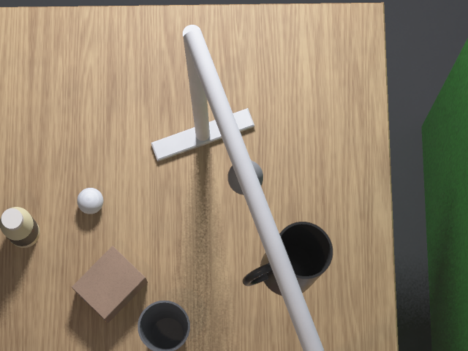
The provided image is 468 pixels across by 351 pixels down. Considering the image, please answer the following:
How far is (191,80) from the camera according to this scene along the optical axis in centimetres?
166.7

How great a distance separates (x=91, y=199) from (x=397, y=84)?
1.096m

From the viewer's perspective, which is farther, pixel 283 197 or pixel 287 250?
pixel 283 197

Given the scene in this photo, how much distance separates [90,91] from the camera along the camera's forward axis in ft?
6.526

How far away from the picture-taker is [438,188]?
2564 mm

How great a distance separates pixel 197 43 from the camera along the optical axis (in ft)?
4.923

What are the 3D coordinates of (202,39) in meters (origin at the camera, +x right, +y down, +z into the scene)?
(-0.037, -0.162, 1.507)

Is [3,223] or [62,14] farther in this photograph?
[62,14]

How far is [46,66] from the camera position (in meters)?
1.999

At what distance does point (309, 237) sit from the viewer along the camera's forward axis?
1529mm

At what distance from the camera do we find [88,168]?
1960mm

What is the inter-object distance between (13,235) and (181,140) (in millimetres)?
300

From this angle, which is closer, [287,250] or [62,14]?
[287,250]

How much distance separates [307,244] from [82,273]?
49.2 cm

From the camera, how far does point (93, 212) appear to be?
1921 millimetres

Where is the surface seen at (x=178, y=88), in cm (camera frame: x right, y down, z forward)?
(-8.8, -13.6, 199.0)

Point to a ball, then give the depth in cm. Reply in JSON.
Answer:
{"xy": [90, 200], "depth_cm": 190.8}

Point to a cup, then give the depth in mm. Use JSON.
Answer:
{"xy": [164, 326], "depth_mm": 1900}

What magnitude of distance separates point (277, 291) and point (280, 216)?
15.86 inches
